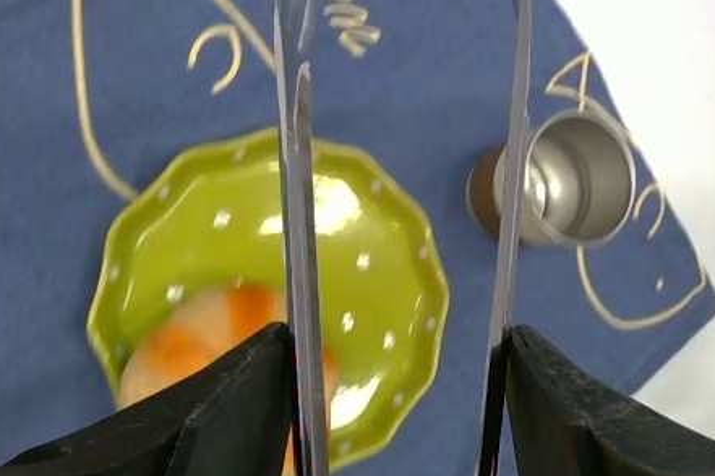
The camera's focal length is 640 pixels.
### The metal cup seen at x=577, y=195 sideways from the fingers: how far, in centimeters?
right by 11 cm

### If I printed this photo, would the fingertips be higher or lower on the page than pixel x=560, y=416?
higher

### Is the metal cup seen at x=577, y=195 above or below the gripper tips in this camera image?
above

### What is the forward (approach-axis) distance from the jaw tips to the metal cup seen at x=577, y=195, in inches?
approximately 8 in

